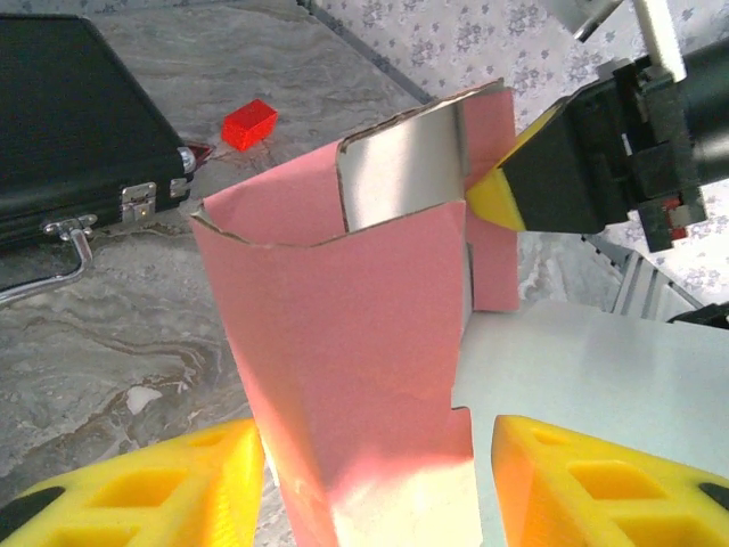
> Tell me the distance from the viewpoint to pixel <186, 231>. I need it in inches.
The estimated depth of pixel <186, 231> from the camera is 15.8 in.
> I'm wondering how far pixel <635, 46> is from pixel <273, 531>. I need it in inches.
As the crow flies, pixel <273, 531> to pixel <635, 46> is 27.6 in.
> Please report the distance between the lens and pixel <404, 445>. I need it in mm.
From the lens, pixel <404, 445> is about 89 mm away.
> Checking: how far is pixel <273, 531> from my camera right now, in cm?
The estimated depth of pixel <273, 531> from the camera is 29.3 cm.
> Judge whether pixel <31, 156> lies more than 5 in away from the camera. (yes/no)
Yes.
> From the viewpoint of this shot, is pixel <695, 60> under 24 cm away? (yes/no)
Yes.
